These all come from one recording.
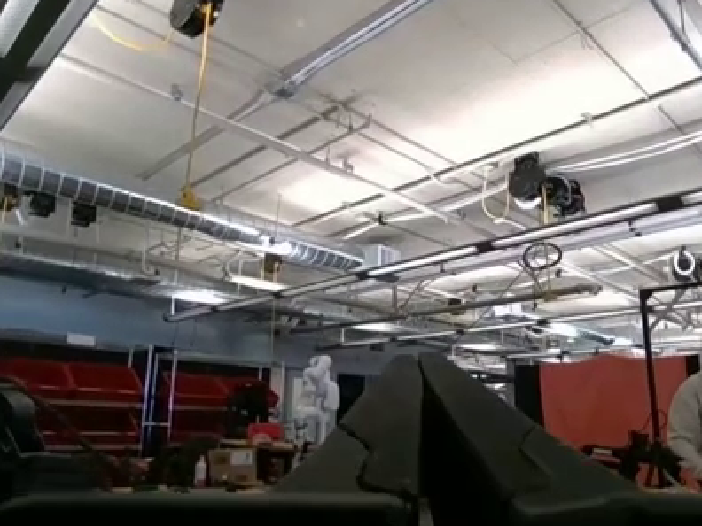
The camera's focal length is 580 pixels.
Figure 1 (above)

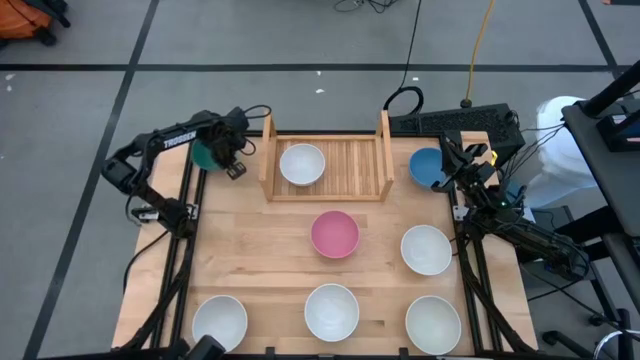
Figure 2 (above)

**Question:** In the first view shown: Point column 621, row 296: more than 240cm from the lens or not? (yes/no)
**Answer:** yes

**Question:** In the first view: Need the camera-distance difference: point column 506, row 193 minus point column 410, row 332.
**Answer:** -110cm

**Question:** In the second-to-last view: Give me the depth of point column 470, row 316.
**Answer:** 527cm

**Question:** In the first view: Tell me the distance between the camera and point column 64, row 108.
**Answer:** 324cm

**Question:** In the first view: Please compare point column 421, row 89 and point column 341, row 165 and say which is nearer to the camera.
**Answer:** point column 421, row 89

